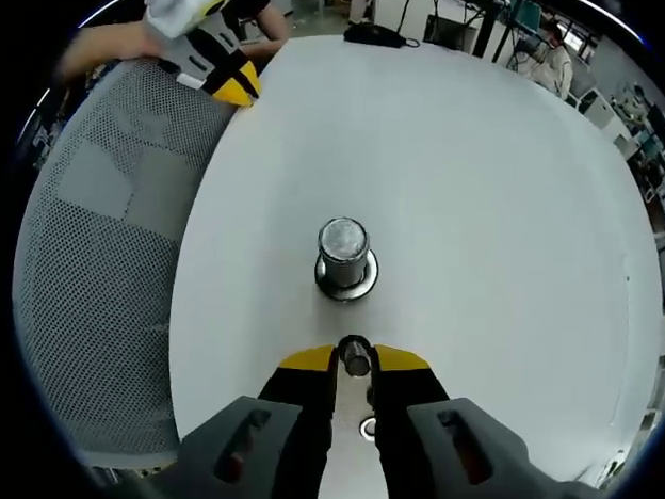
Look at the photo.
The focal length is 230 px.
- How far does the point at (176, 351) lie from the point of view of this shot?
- I'd estimate 12.9 cm.
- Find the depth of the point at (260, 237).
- Estimated at 15.5 cm.
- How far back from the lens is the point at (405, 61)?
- Estimated at 24.4 cm.
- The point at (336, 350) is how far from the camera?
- Estimated at 10.2 cm.
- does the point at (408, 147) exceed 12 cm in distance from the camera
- Yes
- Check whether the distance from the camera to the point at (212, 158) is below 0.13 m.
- No
